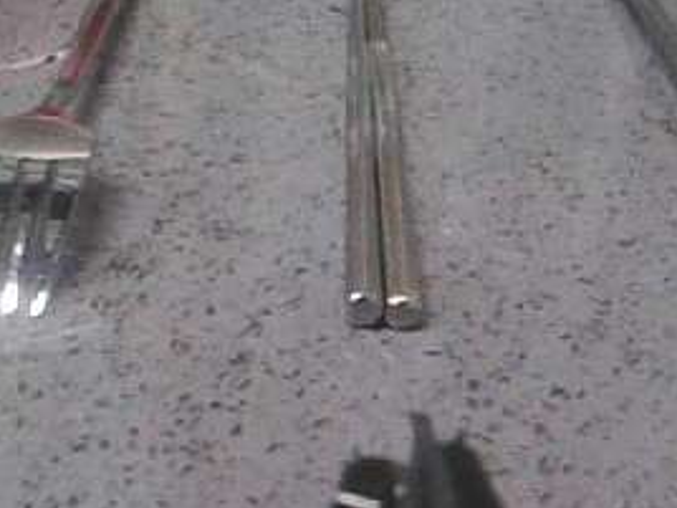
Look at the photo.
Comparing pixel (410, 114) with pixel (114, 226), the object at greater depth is pixel (410, 114).
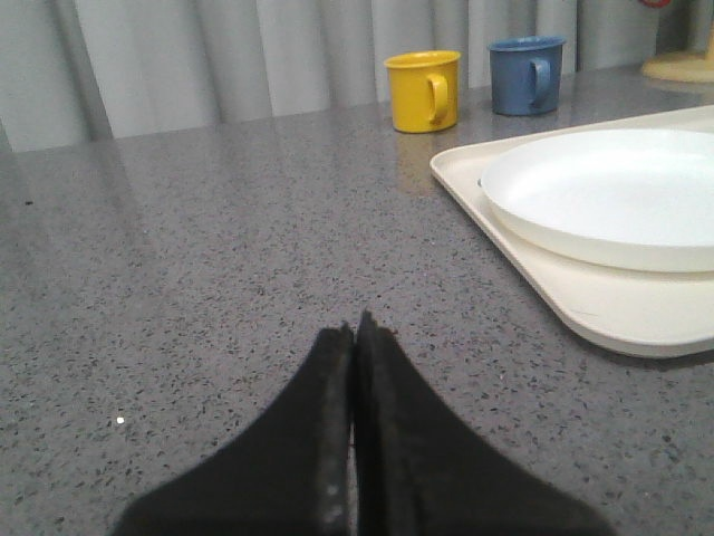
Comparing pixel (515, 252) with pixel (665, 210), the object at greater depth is pixel (665, 210).
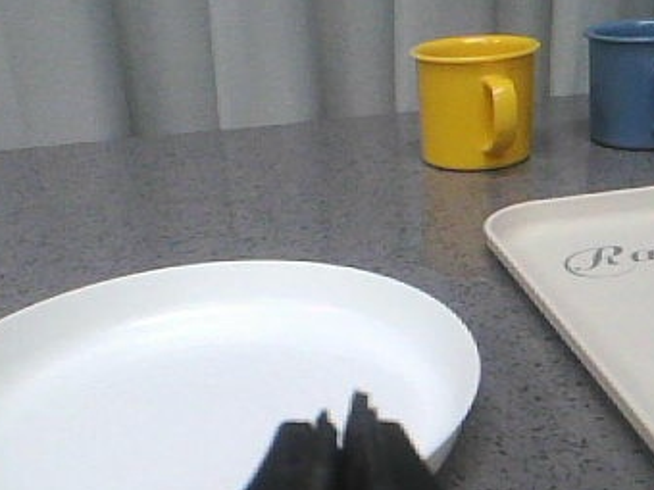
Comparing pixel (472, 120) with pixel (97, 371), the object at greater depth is pixel (472, 120).
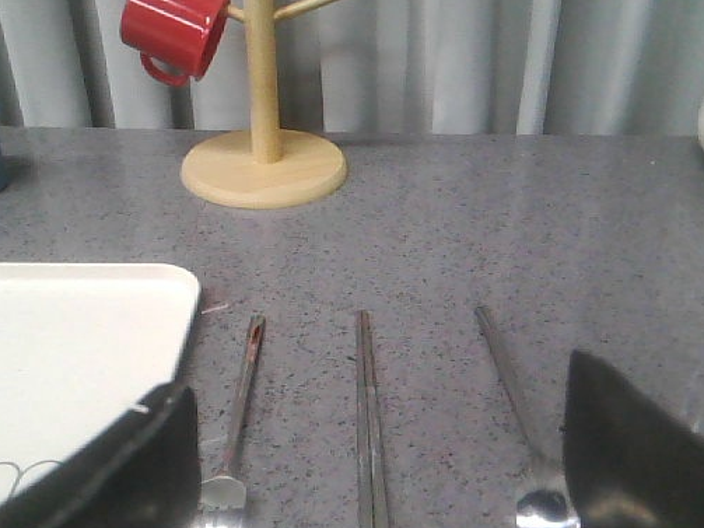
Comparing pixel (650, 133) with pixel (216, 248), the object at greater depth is pixel (650, 133).
